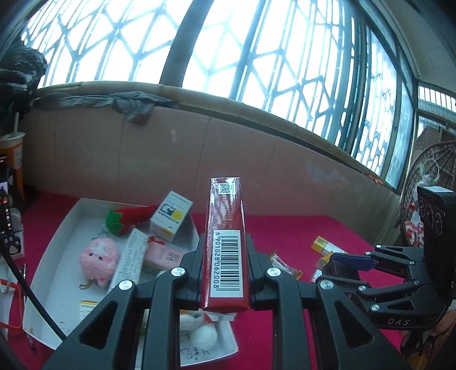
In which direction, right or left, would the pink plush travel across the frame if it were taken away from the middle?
Left

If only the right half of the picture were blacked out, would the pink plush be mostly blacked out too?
No

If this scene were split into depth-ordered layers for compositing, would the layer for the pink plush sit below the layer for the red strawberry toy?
No

